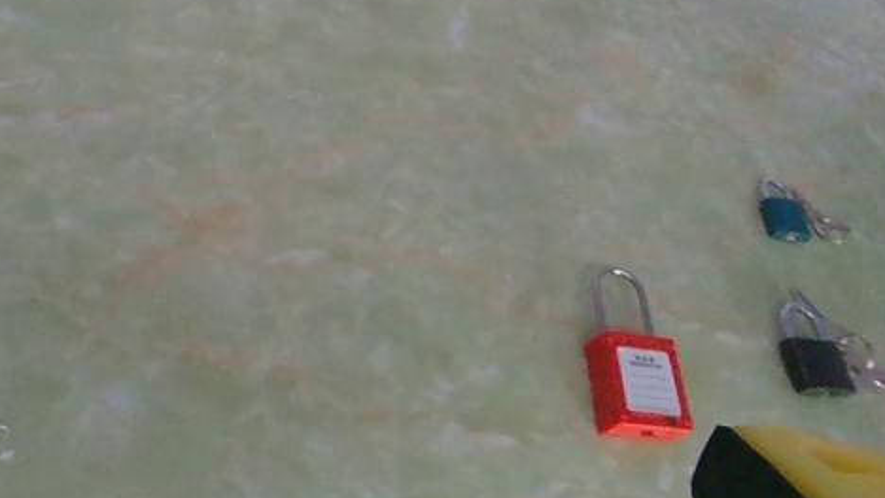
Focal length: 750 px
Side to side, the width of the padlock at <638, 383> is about 0.043 m.
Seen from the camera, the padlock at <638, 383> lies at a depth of 0.342 m.
